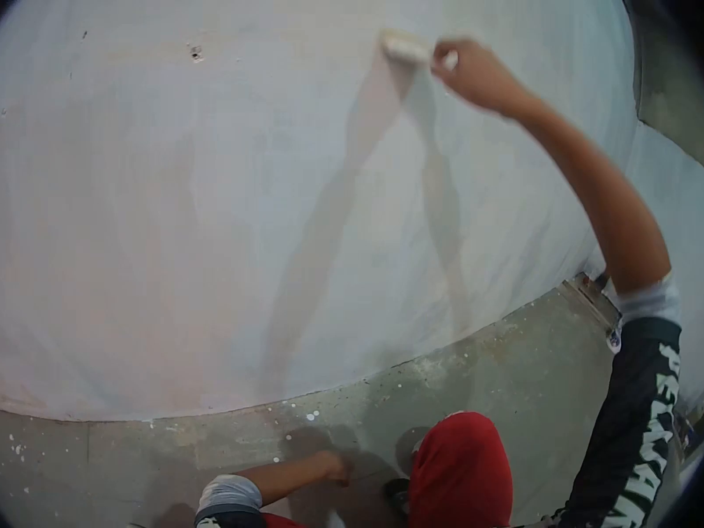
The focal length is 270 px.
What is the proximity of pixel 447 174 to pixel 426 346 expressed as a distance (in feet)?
2.25

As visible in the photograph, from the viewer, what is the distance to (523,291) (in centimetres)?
124.1

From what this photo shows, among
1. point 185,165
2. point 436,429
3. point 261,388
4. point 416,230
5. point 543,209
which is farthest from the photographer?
point 543,209

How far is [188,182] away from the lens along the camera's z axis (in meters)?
0.29

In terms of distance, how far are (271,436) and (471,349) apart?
88.6 centimetres

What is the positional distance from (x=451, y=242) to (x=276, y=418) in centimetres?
69.4

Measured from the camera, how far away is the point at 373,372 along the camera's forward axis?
0.89m

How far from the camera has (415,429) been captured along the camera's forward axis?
74.0 cm

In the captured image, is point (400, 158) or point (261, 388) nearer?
point (400, 158)

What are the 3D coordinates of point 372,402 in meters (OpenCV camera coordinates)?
(0.074, 0.456, 0.808)

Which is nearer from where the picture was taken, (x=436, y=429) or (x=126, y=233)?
(x=126, y=233)

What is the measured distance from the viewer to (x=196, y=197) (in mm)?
309

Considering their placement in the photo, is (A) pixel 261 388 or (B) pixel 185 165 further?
(A) pixel 261 388

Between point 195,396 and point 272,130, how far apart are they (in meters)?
0.65

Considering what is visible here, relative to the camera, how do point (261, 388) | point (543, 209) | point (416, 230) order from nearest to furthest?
point (416, 230)
point (261, 388)
point (543, 209)

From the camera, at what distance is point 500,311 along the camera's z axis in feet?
3.99

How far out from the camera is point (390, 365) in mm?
920

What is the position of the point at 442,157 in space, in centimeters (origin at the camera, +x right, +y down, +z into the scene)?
(17.1, -19.8, 45.9)

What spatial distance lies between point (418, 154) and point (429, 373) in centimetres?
80.8

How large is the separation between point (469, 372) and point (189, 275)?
103.3cm

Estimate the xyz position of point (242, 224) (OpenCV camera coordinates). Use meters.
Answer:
(-0.157, -0.057, 0.363)

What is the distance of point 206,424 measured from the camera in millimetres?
621

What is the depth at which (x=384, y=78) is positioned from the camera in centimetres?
32.3
